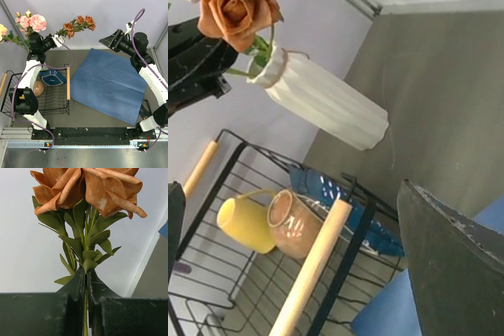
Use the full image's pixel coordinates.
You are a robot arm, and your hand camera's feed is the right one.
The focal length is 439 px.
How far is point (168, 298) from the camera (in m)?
0.831
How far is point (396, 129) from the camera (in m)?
0.707
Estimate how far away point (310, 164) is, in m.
0.846
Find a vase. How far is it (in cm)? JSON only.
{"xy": [323, 98], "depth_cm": 65.0}
